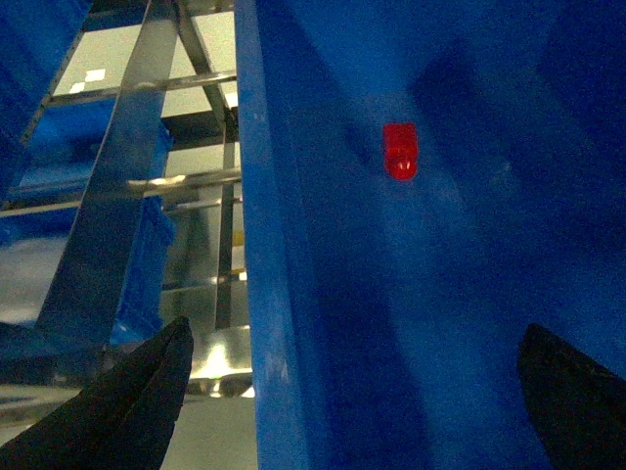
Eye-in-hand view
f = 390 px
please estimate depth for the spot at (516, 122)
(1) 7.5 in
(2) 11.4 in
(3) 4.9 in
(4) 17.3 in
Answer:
4
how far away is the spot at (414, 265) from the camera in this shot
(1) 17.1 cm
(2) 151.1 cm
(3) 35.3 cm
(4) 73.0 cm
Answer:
3
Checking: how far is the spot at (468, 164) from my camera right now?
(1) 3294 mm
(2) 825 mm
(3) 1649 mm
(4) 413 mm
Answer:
4
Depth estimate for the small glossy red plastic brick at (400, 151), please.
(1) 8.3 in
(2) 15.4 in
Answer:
2
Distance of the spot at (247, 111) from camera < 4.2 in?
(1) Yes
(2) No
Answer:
2
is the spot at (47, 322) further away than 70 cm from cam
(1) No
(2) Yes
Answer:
1
